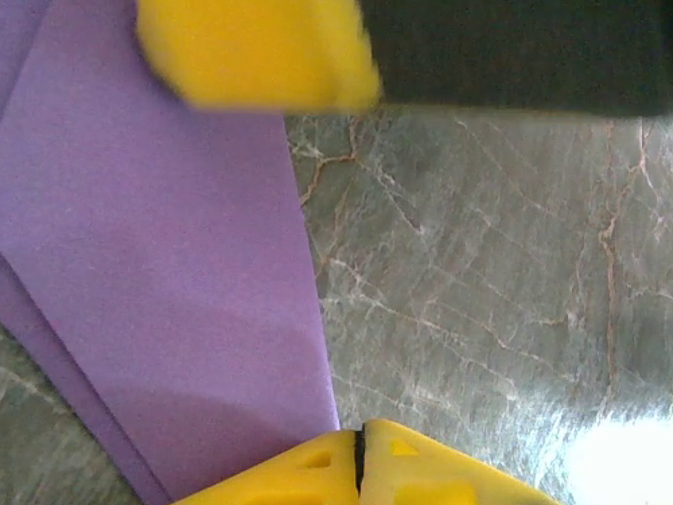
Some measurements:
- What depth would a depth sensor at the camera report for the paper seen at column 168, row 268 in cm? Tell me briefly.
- 8.3 cm.
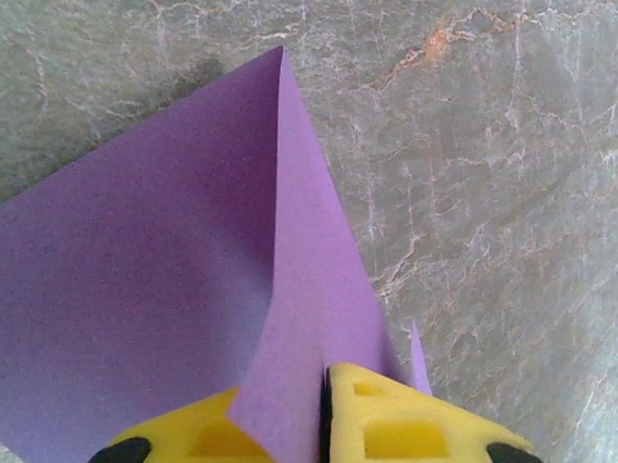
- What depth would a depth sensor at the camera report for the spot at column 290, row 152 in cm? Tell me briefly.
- 12.7 cm.
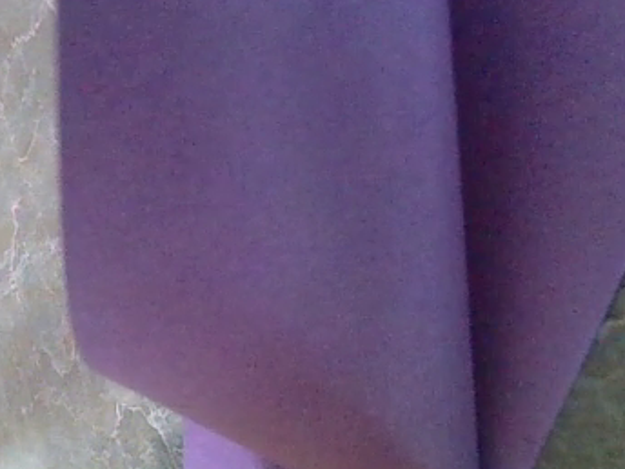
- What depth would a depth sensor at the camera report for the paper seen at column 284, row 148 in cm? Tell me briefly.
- 6.3 cm.
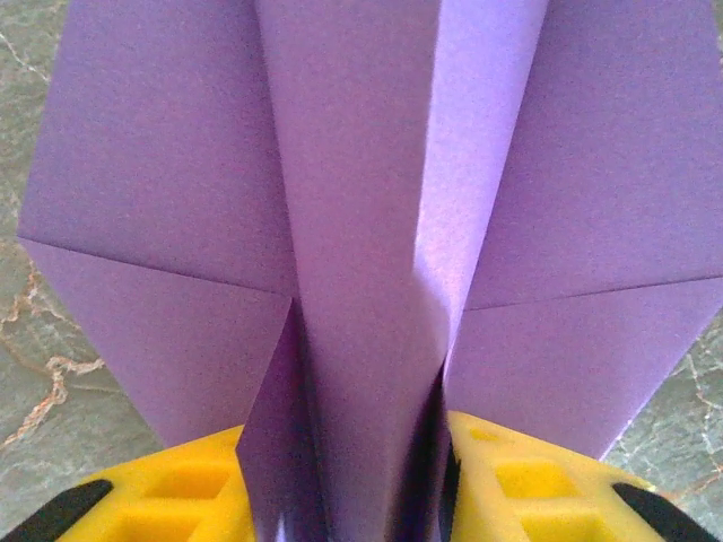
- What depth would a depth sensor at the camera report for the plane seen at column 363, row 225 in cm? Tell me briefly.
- 7.3 cm.
